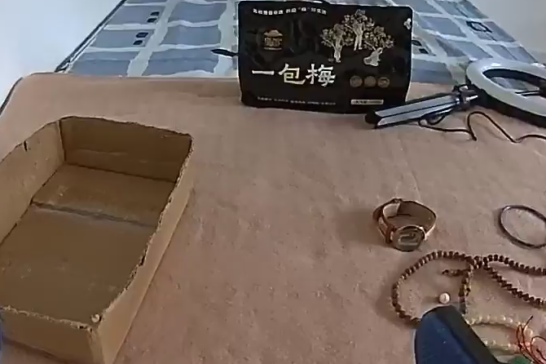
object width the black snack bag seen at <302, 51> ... 5.8 inches
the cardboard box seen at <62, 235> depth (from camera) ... 18.4 inches
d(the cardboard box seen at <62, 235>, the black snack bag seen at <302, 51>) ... 15.3 inches
